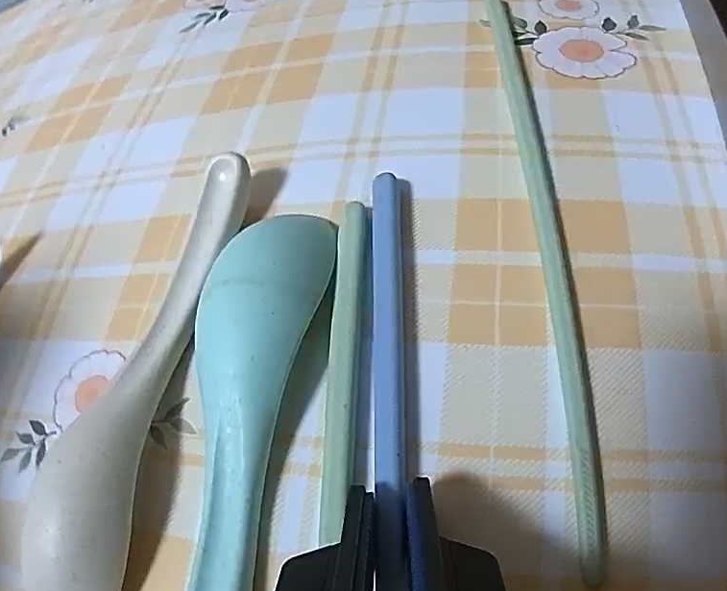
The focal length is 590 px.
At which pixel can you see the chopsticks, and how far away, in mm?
(388, 324), 148 mm

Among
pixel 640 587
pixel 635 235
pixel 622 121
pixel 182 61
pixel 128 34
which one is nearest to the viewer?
pixel 640 587

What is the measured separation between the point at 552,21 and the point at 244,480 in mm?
208

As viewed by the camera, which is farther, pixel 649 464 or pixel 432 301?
pixel 432 301

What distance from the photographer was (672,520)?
4.29 inches

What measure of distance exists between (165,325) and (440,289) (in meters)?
0.08

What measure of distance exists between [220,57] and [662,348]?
0.22 m

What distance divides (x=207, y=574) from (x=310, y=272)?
77 millimetres

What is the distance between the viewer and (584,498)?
0.12 meters

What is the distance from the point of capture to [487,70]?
20.5cm

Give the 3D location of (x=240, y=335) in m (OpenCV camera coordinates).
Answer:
(-0.029, 0.009, 0.139)

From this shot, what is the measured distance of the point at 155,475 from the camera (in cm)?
14.2

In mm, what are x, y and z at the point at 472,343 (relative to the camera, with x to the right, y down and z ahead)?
(27, 12, 144)

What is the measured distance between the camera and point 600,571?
10.7 centimetres

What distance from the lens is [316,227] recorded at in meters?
0.16

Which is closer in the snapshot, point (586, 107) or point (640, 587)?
point (640, 587)

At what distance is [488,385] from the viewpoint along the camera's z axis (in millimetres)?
137

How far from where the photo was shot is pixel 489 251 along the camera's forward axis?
0.16 metres
